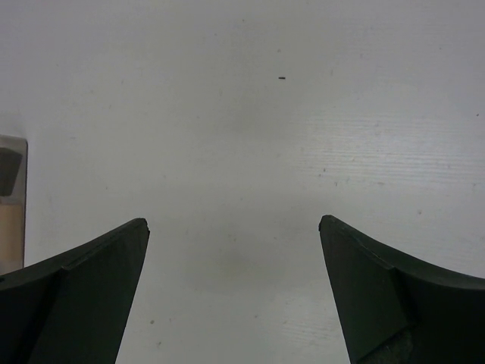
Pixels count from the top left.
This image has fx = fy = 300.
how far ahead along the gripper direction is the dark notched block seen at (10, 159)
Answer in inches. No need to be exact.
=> Something like 8 inches.
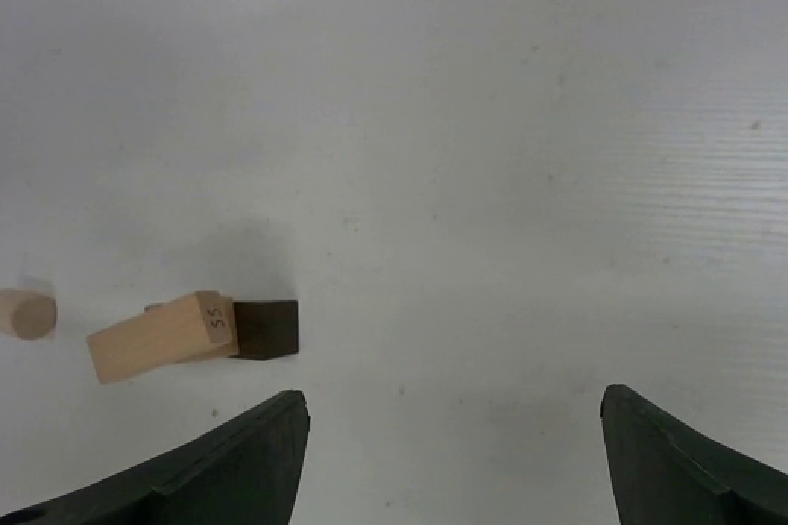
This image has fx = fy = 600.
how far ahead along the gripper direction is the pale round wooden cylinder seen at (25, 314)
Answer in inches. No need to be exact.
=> Something like 7 inches.
